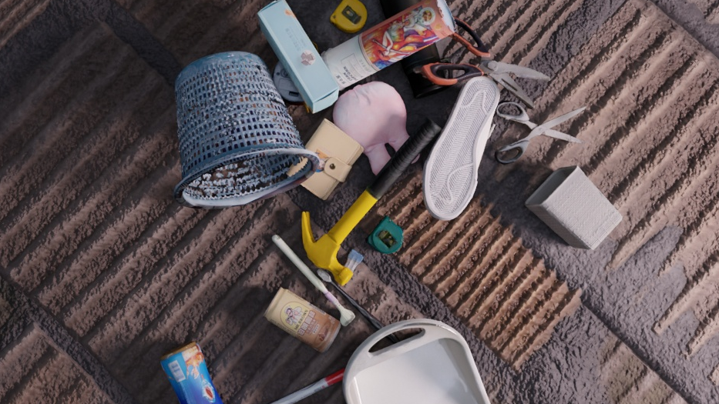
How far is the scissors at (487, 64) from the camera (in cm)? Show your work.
Opposite edges: (454, 18), (549, 80)
True span parallel to the image plane ≈ 18.0 cm
Span in the image = sqrt((549 - 454)^2 + (80 - 18)^2) = 113 px
Focal length ≈ 710 px
Distance = focal length * true span / span in the image = 710 * 18.0 / 113 = 113.1 cm
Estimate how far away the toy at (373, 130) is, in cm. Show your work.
Opposite edges: (351, 89), (398, 149)
True span parallel to the image plane ≈ 12.9 cm
Span in the image = sqrt((398 - 351)^2 + (149 - 89)^2) = 76 px
Distance = focal length * true span / span in the image = 710 * 12.9 / 76 = 120.5 cm
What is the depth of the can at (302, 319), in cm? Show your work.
Opposite edges: (271, 301), (334, 339)
True span parallel to the image plane ≈ 11.9 cm
Span in the image = sqrt((334 - 271)^2 + (339 - 301)^2) = 74 px
Distance = focal length * true span / span in the image = 710 * 11.9 / 74 = 114.2 cm
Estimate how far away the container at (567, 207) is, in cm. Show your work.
Opposite edges: (545, 179), (607, 237)
True span parallel to the image plane ≈ 13.7 cm
Span in the image = sqrt((607 - 545)^2 + (237 - 179)^2) = 85 px
Distance = focal length * true span / span in the image = 710 * 13.7 / 85 = 114.4 cm
